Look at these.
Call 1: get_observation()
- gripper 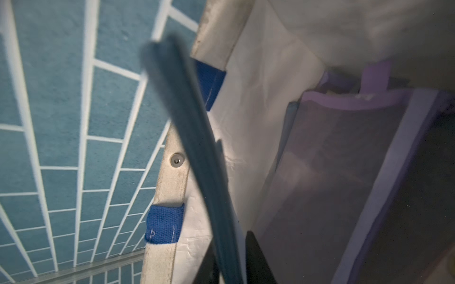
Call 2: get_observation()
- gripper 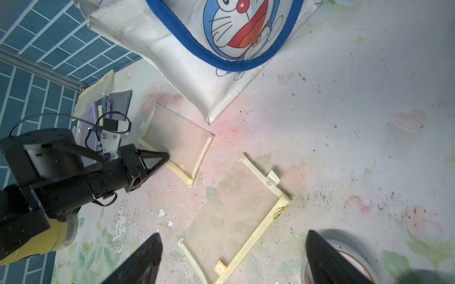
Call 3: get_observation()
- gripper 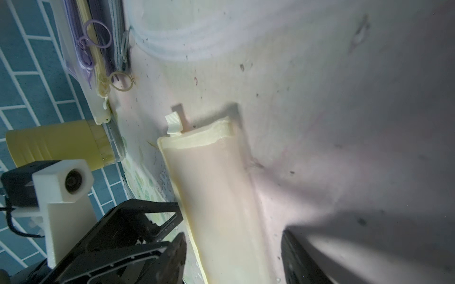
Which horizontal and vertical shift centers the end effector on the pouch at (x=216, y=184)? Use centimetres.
left 1.0 centimeters, then up 0.8 centimeters
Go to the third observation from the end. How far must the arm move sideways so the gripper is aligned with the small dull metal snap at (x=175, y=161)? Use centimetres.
left 5.6 centimeters
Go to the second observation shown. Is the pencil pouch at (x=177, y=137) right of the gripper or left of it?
left
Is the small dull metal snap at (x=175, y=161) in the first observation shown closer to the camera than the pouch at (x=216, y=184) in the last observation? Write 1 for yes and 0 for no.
0
